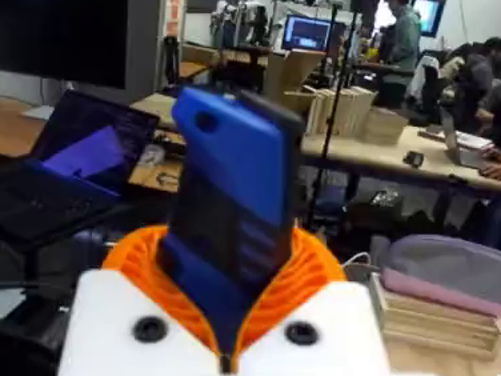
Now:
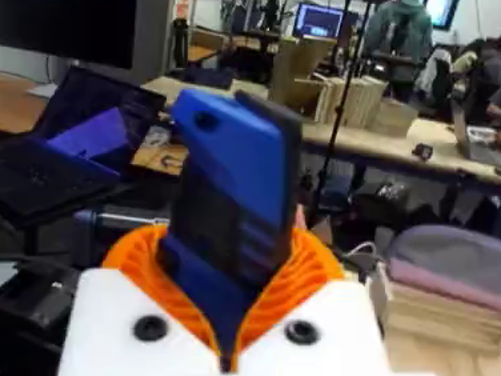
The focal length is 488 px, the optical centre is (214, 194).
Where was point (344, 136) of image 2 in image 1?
[336, 147]
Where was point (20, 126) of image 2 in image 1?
[18, 149]
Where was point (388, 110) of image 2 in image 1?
[378, 119]
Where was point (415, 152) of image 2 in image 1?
[406, 160]
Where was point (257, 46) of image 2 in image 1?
[247, 59]
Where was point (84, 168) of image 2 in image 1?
[80, 189]
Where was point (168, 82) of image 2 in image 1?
[161, 98]
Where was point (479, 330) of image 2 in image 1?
[472, 336]
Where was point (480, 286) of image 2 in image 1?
[471, 292]
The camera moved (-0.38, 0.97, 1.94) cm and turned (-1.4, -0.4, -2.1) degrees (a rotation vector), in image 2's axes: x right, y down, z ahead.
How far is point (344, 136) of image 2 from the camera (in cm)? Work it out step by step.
Same point in image 1: (336, 147)
Lens distortion: small
Corrected for the turn = (336, 147) rotated by (1.4, 0.4, 2.1) degrees = (342, 139)
Parallax in y = 139 - 136 = 3 px, too small to triangulate
Depth by eye ≈ 164.3 cm
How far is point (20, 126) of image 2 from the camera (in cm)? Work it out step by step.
Same point in image 1: (18, 149)
Lens distortion: small
Corrected for the turn = (18, 149) rotated by (1.4, 0.4, 2.1) degrees = (23, 130)
Parallax in y = 130 - 126 = 4 px, too small to triangulate
Depth by eye ≈ 143.5 cm
